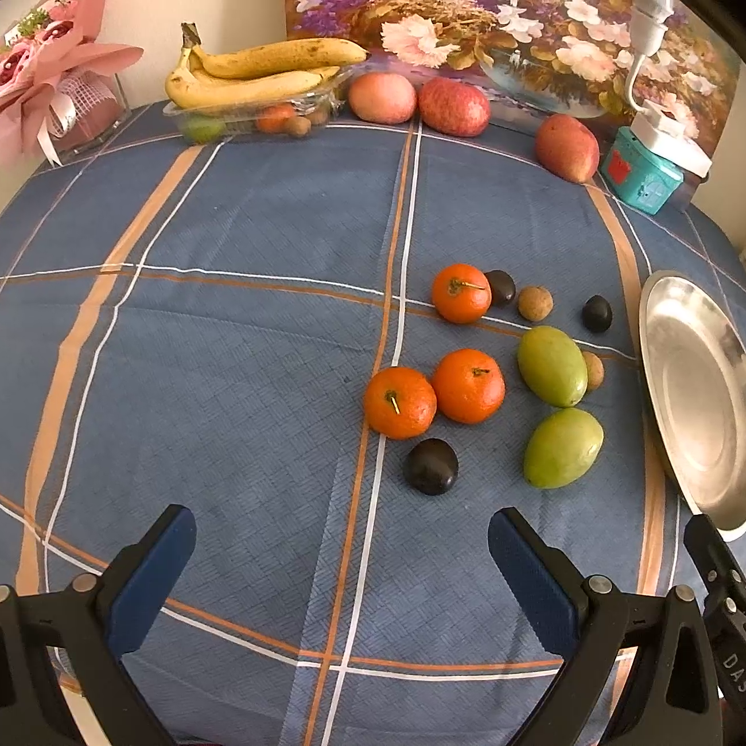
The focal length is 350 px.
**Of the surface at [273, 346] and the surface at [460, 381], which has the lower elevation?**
The surface at [273, 346].

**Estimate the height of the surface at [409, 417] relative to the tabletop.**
About 2.4 centimetres.

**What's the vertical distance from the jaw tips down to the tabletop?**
About 4.9 centimetres.

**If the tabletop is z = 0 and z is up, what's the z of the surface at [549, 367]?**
About 2.8 centimetres.

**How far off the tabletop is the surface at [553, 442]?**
About 2.7 centimetres.

